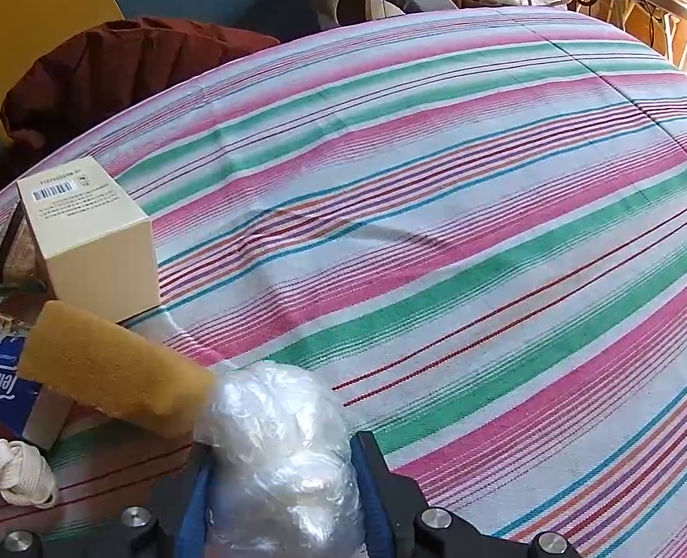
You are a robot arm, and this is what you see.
Work out which of the surface at x=523, y=271 and the surface at x=209, y=233 is closer to the camera.
=> The surface at x=523, y=271.
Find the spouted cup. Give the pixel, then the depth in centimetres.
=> Spouted cup not found.
Locate a striped cloth and estimate the distance from the camera (centimetres).
=> x=514, y=246, 18.2 cm
the surface at x=82, y=63 further from lens than the surface at x=238, y=107
(Y/N)
=> Y.
